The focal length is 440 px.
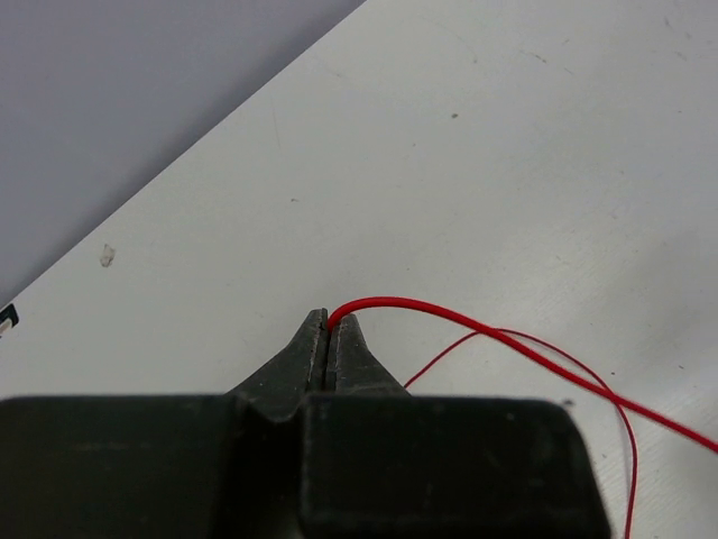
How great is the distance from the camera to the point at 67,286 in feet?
1.911

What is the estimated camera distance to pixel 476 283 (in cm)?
43.9

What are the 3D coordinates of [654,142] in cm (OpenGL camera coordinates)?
(29.9, 12.9, -42.8)

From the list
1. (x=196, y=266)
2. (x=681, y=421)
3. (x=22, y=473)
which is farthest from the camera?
(x=196, y=266)

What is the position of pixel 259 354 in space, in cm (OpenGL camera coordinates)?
(-9.9, -8.8, -48.2)

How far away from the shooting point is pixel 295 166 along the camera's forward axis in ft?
1.753

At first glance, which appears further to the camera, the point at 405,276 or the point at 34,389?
the point at 34,389

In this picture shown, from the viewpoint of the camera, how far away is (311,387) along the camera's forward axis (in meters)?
0.084

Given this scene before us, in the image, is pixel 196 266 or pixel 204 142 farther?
pixel 204 142

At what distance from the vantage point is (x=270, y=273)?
50.5 centimetres

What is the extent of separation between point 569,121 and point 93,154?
1.778 ft

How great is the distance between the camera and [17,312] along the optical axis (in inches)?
23.42

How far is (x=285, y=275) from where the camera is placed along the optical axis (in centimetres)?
49.9

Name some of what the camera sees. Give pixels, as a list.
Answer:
- cable (471, 326)

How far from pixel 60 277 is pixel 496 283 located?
559mm

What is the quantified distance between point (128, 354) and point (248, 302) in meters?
0.167

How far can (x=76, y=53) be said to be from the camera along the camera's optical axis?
0.432m
